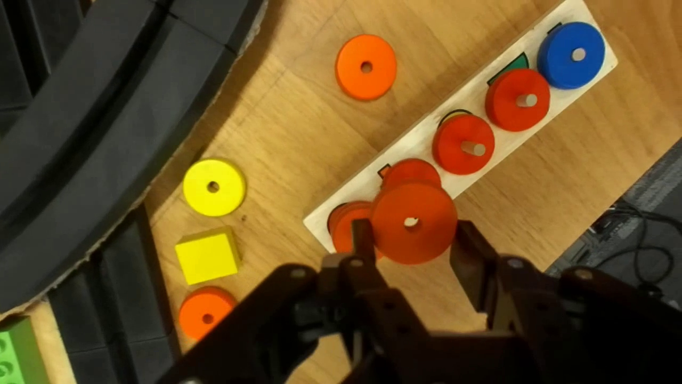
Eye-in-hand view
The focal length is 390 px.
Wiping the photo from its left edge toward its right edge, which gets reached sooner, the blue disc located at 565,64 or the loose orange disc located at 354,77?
The loose orange disc.
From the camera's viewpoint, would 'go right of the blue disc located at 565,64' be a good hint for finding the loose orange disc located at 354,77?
No.
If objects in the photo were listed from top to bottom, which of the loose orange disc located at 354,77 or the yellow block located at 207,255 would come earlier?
The loose orange disc.
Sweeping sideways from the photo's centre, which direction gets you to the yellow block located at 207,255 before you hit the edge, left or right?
Left.
